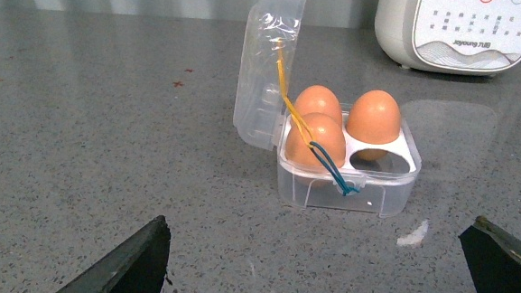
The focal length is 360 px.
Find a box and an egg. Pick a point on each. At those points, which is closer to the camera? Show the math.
Box: at (384, 182), depth ≈ 23.1 cm
Egg: at (317, 99), depth ≈ 26.8 cm
Comparison: 23.1 < 26.8
Closer: box
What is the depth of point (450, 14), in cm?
42.9
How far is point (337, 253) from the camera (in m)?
0.220
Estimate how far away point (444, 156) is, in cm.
32.3
